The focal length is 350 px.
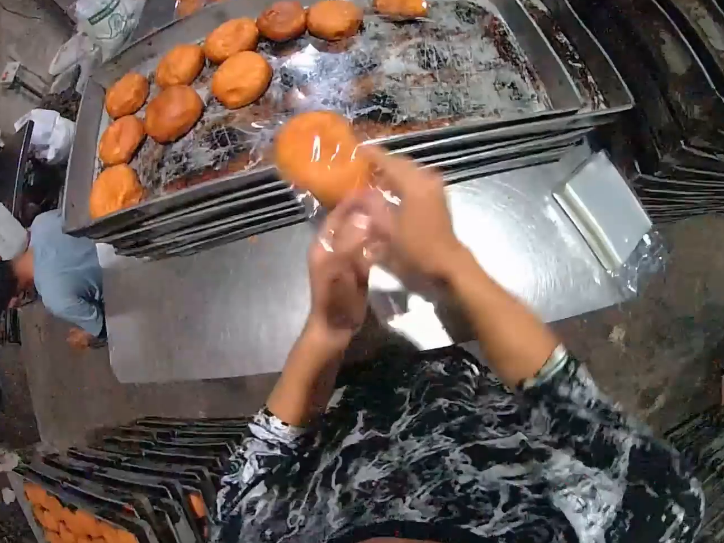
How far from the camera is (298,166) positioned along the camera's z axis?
0.299 m

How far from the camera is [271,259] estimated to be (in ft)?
2.093

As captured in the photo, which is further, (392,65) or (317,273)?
(392,65)

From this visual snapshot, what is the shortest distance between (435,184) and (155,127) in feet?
1.367

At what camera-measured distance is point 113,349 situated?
667 millimetres

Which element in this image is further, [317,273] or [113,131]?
[113,131]

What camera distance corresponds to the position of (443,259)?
305 millimetres

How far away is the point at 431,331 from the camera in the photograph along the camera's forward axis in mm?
662

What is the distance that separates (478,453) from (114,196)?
1.840ft

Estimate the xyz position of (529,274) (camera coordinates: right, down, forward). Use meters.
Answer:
(0.308, 0.005, 0.581)

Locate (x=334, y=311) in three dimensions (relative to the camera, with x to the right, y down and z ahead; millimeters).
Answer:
(-25, 36, 309)

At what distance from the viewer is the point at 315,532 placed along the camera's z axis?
0.192 m

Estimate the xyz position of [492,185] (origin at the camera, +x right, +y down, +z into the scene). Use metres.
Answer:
(0.248, -0.163, 0.608)

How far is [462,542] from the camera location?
142 millimetres

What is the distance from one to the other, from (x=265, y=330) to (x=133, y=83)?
1.771 feet

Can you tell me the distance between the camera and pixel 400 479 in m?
0.215

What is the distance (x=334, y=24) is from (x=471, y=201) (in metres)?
0.400

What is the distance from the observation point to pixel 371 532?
17.2 cm

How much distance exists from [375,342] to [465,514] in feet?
1.400

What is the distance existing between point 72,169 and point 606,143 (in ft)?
3.309
